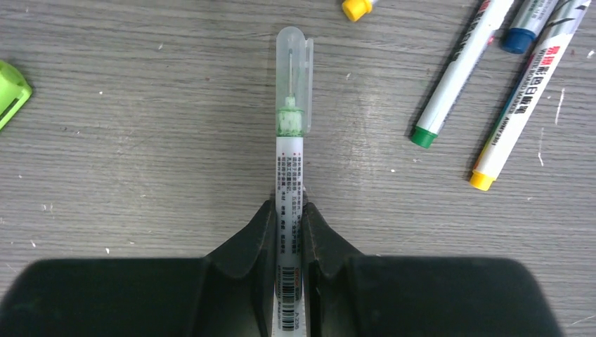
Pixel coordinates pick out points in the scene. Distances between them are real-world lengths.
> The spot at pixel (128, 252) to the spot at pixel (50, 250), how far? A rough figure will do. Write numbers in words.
Four centimetres.
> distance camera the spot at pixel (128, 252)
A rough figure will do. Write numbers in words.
Fifteen centimetres.
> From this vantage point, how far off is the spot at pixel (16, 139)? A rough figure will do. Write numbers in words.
Thirteen centimetres.
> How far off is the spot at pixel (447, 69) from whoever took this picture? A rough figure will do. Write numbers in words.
Thirteen centimetres.
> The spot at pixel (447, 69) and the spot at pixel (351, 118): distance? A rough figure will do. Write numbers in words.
Five centimetres.
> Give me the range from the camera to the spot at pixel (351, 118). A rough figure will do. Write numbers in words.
Fourteen centimetres.
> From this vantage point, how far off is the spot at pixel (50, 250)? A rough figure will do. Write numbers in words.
Fifteen centimetres.
